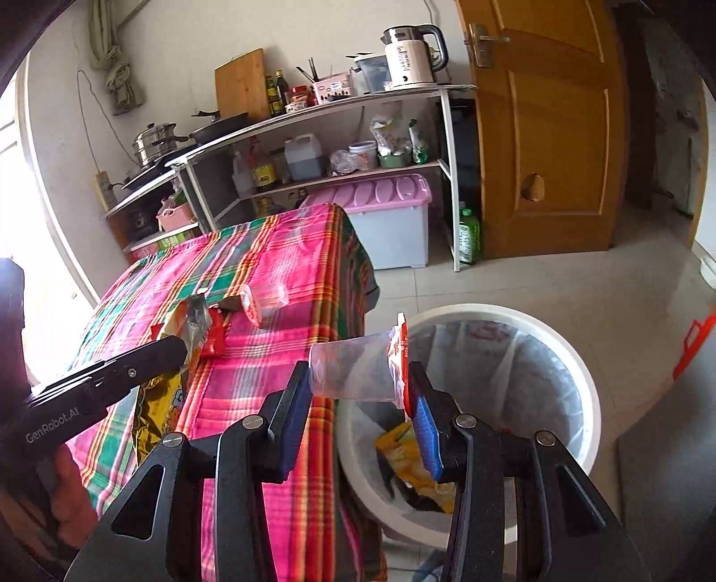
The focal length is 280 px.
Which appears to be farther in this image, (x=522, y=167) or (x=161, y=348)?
(x=522, y=167)

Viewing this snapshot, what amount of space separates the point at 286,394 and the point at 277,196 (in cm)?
138.2

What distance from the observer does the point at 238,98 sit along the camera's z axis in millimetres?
978

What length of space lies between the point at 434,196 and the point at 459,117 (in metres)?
0.430

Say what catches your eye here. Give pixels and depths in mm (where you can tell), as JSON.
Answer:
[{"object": "yellow wrapper", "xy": [403, 448], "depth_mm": 268}, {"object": "clear cup", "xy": [358, 370]}, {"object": "bin", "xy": [577, 385], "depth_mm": 188}]

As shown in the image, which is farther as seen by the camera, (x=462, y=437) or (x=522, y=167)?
(x=522, y=167)

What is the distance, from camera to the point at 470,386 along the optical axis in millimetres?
322

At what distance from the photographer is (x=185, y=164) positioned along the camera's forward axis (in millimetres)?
858

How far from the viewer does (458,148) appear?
0.942 metres

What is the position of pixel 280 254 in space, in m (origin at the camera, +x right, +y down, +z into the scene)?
(-0.109, -0.066, 0.380)

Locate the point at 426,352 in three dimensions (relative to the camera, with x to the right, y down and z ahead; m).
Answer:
(0.078, 0.057, 0.298)

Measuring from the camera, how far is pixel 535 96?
2.020ft

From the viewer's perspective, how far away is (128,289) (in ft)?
1.470

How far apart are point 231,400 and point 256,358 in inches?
1.85

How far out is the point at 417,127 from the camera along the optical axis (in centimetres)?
101.2

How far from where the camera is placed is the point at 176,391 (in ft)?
0.428

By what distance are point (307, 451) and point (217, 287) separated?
276mm

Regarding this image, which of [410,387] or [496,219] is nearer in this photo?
[410,387]
